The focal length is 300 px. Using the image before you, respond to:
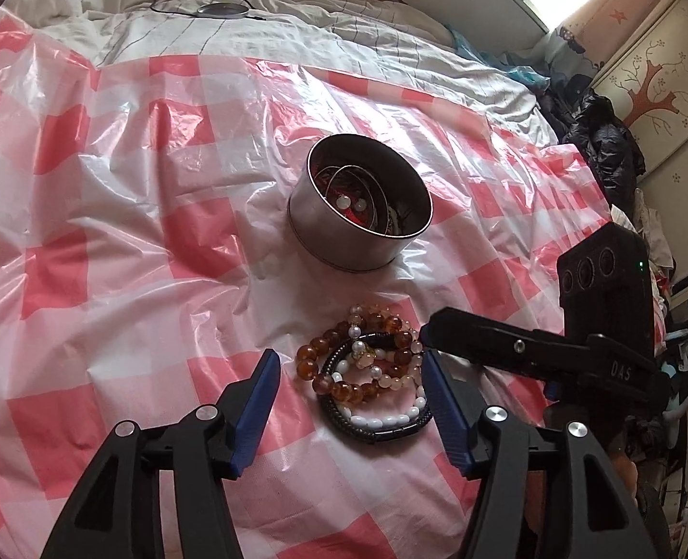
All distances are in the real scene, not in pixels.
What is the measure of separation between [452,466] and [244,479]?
0.430ft

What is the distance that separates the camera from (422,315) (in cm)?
21.3

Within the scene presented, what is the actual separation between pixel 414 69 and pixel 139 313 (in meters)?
0.650

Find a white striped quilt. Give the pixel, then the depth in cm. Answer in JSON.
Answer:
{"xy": [302, 34], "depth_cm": 40.9}

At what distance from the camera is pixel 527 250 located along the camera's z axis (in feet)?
1.157

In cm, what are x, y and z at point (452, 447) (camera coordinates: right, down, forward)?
(3.2, 5.0, 7.4)

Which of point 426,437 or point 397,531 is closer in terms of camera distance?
point 397,531

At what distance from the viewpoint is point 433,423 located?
0.172 meters

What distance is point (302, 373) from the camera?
153 millimetres

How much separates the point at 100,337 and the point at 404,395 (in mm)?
181

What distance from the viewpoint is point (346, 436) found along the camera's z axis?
147 mm

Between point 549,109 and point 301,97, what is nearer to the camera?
point 301,97

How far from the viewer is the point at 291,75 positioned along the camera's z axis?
0.291 metres

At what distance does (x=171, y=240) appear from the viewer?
0.167 m

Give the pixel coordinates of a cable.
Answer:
[152, 6]

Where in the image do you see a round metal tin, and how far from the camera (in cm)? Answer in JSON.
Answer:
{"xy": [350, 246], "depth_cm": 18.7}

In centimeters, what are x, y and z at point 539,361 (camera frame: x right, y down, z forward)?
(7.7, 3.2, 9.4)

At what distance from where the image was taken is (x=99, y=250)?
0.135 metres

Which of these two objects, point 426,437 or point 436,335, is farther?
point 426,437

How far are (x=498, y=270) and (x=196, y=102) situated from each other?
320 mm

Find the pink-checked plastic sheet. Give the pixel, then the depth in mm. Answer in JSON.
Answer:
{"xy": [110, 207], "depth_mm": 142}
